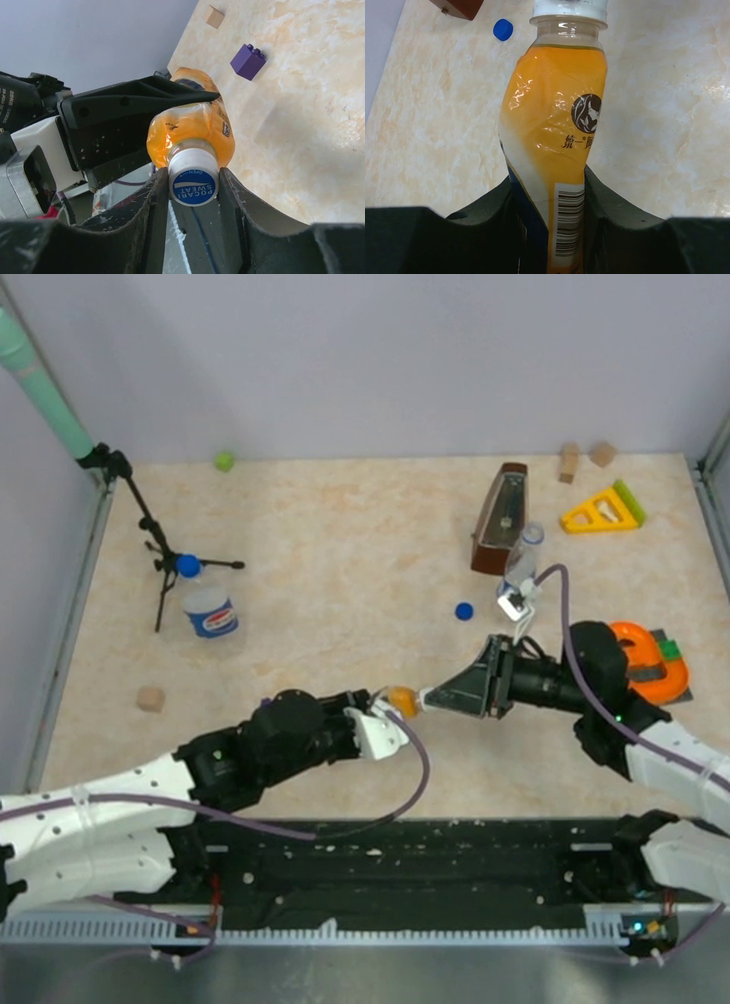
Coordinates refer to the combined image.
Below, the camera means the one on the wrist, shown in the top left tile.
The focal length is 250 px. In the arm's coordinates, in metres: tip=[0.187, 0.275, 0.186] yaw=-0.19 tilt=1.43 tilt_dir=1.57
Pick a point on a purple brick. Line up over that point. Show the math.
Purple brick: at (248, 61)
Spot straight below the gripper: (338, 206)
Error right in the image ≈ -0.063 m
Error up in the image ≈ 0.220 m
Image right, in the arm's axes = (cos(yaw), sin(yaw)) = (cos(-0.19), sin(-0.19)) = (0.982, -0.189)
Image up, in the arm's axes = (-sin(yaw), cos(yaw)) = (0.189, 0.982)
Move = error right * image right + error up * image up = -0.063 * (0.982, -0.189) + 0.220 * (0.189, 0.982) = (-0.020, 0.228) m
Goal = tip + move = (0.187, 0.275) + (-0.020, 0.228) = (0.167, 0.503) m
Distance to move = sqrt((-0.020)^2 + 0.228^2) = 0.229 m
Lined up before the move (within 0.02 m)? 0.229 >= 0.02, so no
